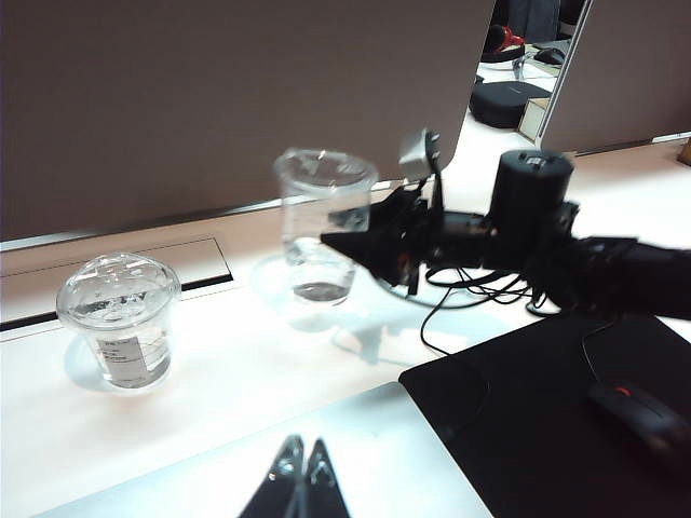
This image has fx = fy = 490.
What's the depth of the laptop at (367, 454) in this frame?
Maybe 42.2 cm.

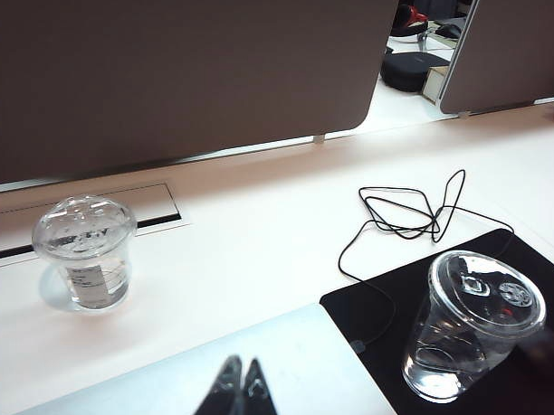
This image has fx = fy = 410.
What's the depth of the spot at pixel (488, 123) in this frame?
Maybe 97.1 cm.

